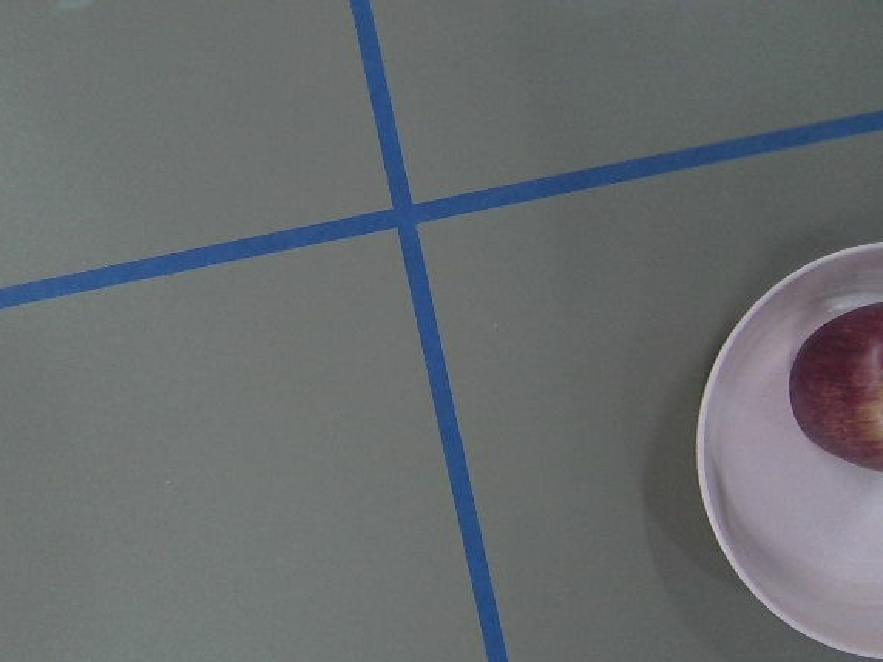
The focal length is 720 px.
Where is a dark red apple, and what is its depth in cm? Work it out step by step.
Pixel: (837, 374)
Edge pixels: (835, 318), (835, 454)
Apparent size = 454 − 318 = 136 px
Real size ≈ 6.1 cm
Depth = focal length × real size ÷ apparent size = 720 × 6.1 ÷ 136 = 32.3 cm
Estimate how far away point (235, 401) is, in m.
0.36
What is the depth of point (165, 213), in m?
0.37
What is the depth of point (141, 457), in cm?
36.4
